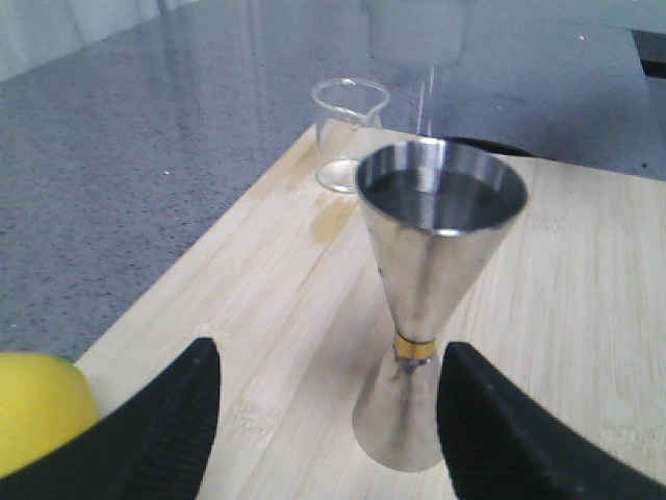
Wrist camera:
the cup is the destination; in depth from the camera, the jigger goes farther
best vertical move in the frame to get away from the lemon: up
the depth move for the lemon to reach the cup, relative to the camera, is farther
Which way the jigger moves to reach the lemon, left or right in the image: left.
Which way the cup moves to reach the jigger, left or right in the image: right.
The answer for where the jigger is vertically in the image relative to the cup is down.
